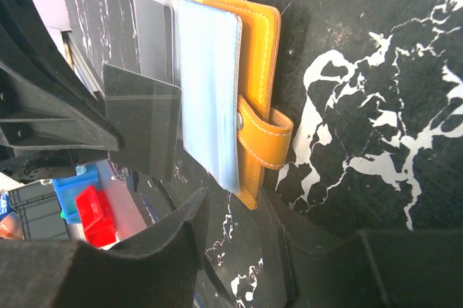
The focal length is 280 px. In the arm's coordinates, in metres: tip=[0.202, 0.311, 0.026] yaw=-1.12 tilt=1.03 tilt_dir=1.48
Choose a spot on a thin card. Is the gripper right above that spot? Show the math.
Thin card: at (144, 125)
Going straight down, the gripper lands at: (236, 191)
Offset right in the picture ≈ -0.087 m
Offset up in the picture ≈ 0.019 m
Picture right, in the arm's axes = (cos(yaw), sin(yaw)) = (cos(-1.12), sin(-1.12)) = (0.436, -0.900)
Picture up, in the arm's axes = (-sin(yaw), cos(yaw)) = (0.900, 0.436)
Move = offset right × picture right + offset up × picture up = -0.087 × (0.436, -0.900) + 0.019 × (0.900, 0.436) = (-0.021, 0.087) m
Target = tip + move = (0.202, 0.311) + (-0.021, 0.087) = (0.181, 0.398) m
Length of the move = √((-0.021)² + 0.087²) = 0.089 m
Lined up (within 0.02 m)? 0.089 ≥ 0.02, so no
